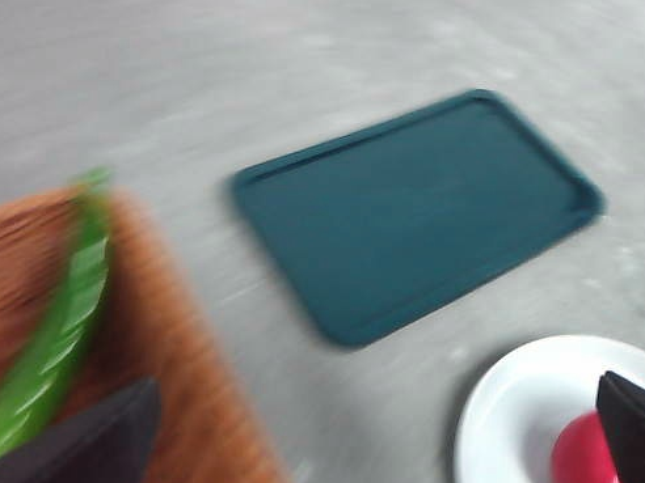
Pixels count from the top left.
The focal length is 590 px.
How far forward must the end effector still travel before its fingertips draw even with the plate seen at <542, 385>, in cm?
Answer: 22.2 cm.
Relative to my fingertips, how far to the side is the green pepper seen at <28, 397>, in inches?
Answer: Left: 6.8 in.
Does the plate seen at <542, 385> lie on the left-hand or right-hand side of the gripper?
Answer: Right.
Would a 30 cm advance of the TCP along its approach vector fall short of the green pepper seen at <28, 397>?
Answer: No.
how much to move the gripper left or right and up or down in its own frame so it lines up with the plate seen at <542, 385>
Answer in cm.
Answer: Right: 10.2 cm, down: 14.5 cm.
